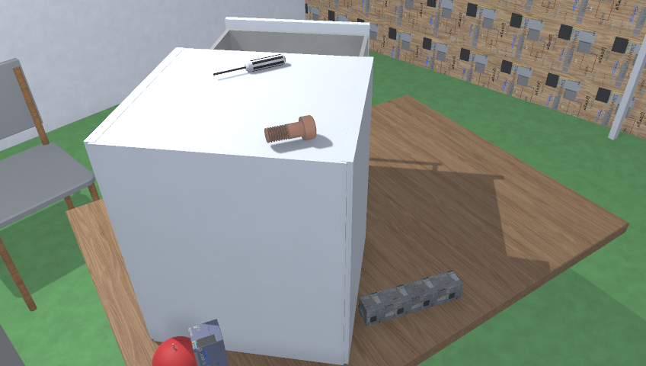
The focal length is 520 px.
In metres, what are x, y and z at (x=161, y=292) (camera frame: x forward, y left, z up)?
(0.828, 0.258, -0.174)

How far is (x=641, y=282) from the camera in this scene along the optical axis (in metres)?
2.199

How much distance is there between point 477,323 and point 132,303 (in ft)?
2.111

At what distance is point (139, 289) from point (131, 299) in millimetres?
180

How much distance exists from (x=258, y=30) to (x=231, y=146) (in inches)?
20.21

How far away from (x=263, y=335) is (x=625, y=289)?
1.905m

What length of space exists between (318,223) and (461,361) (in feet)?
4.765

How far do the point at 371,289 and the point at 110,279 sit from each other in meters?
0.517

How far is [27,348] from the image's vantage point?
1981 mm

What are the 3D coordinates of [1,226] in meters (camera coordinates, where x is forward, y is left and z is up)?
(1.877, 1.163, -0.158)

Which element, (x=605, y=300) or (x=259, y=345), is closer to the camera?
(x=259, y=345)

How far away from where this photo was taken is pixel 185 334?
0.886 m

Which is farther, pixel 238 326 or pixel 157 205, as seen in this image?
pixel 238 326

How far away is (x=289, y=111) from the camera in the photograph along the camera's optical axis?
728 mm

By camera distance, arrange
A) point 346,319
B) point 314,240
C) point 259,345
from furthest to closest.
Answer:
1. point 259,345
2. point 346,319
3. point 314,240

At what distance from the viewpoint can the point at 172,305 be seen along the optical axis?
2.767ft

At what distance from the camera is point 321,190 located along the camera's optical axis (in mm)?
654

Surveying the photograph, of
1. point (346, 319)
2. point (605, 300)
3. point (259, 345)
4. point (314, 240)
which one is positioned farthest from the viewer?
point (605, 300)

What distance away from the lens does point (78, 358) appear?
1.940 m

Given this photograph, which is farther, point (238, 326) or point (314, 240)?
point (238, 326)

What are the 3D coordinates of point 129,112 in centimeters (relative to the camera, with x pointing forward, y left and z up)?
(73.4, 27.4, 10.0)

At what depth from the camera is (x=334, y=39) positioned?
1.071 m

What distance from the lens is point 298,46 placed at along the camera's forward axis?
1092 mm
